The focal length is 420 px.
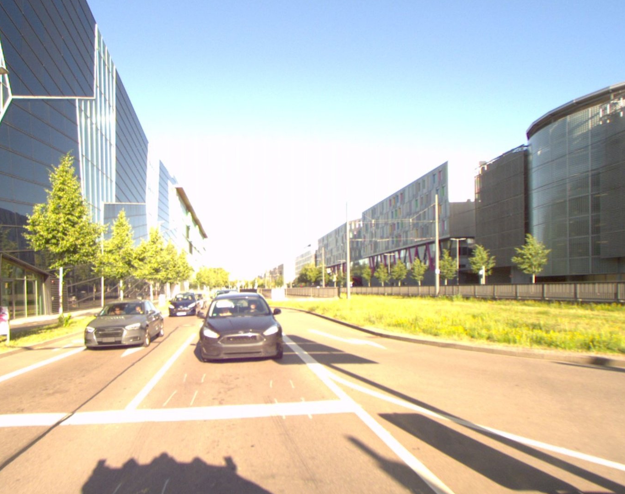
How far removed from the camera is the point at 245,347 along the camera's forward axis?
28.2 feet

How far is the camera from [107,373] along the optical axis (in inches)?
314

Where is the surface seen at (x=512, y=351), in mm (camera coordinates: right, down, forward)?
(4333, 2455, 10445)

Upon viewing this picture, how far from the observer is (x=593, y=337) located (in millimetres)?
12479

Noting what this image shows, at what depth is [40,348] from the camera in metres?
11.8

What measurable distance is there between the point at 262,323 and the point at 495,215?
260 feet

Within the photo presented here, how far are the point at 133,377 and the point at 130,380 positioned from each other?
0.34m

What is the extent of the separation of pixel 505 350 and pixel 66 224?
16.3 metres

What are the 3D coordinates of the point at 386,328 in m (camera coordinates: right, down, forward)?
(2.36, 2.95, 15.34)

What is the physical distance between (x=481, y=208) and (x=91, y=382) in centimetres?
8750

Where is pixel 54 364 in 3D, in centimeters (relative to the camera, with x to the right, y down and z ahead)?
(-651, 291, 917)

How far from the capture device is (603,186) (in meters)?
61.2

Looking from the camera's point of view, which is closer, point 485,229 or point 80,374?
point 80,374

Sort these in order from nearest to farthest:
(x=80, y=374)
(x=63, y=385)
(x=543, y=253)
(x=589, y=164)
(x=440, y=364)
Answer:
1. (x=63, y=385)
2. (x=80, y=374)
3. (x=440, y=364)
4. (x=543, y=253)
5. (x=589, y=164)

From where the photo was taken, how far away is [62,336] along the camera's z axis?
1410 centimetres

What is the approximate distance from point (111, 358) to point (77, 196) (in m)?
9.45

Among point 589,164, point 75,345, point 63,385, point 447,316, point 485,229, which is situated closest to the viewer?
point 63,385

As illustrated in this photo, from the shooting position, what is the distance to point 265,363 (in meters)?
8.95

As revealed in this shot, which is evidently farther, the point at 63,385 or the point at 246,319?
the point at 246,319

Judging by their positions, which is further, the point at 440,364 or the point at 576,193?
the point at 576,193

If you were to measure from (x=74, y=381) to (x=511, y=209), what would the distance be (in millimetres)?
79755

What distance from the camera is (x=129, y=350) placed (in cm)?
1127

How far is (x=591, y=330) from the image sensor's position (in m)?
14.4
